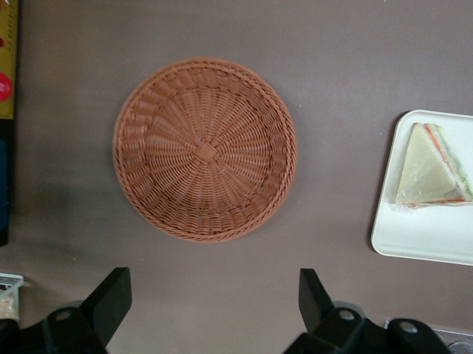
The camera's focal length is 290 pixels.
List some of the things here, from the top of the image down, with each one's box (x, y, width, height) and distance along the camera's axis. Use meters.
brown wicker basket: [114, 58, 182, 185], 0.493 m
white rectangular plate: [371, 110, 102, 156], 0.528 m
wrapped sandwich: [395, 123, 78, 84], 0.449 m

